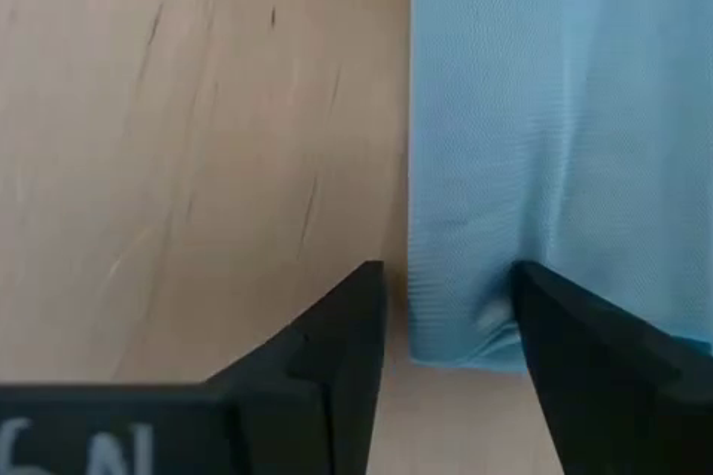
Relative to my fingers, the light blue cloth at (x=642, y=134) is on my right.
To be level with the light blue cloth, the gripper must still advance 1.5 centimetres.
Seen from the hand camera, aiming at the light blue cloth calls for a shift up.
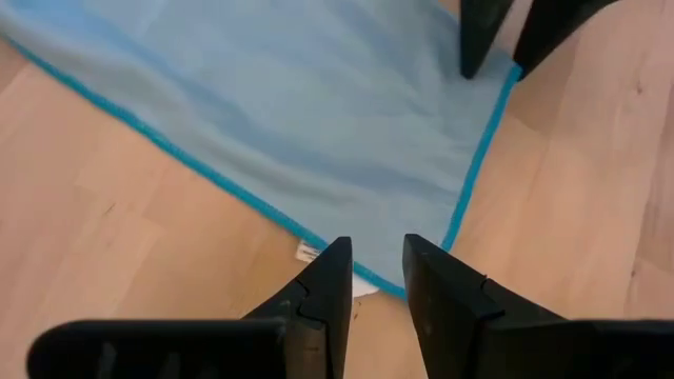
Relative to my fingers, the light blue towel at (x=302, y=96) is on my left.
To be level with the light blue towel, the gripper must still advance 10.3 centimetres.
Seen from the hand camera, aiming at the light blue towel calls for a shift up.
